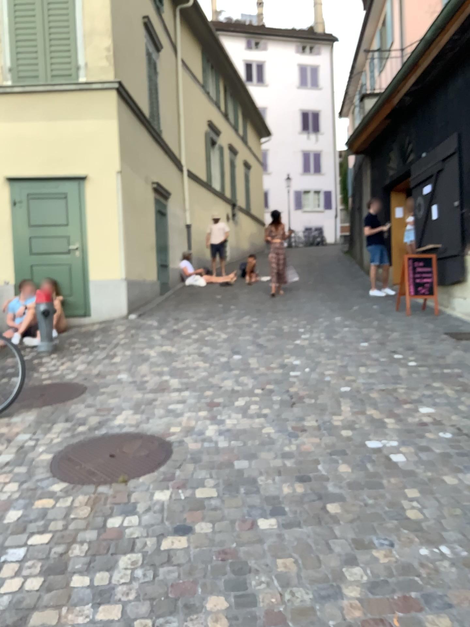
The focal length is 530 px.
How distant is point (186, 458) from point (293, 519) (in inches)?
34.9

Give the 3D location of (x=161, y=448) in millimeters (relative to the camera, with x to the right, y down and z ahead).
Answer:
(-457, 894, 3348)

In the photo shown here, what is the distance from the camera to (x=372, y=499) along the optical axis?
2.68m

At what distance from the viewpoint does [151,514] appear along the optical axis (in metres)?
2.58

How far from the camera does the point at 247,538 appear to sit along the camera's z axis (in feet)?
7.76

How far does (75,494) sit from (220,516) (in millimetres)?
812

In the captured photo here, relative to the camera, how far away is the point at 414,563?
2170mm

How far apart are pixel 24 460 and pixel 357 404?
237cm

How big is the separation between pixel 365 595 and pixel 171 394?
8.75 feet

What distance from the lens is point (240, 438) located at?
3459 mm

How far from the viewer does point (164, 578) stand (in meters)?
2.12

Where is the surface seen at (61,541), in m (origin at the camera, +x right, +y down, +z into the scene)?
(-0.78, 1.06, 2.38)

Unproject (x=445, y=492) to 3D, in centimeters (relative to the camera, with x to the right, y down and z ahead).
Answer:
(109, 96, 273)

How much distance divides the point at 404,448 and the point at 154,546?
169 cm

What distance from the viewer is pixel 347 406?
400 cm

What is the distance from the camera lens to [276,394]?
4.34 metres

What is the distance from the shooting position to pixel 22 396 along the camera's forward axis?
4.38m
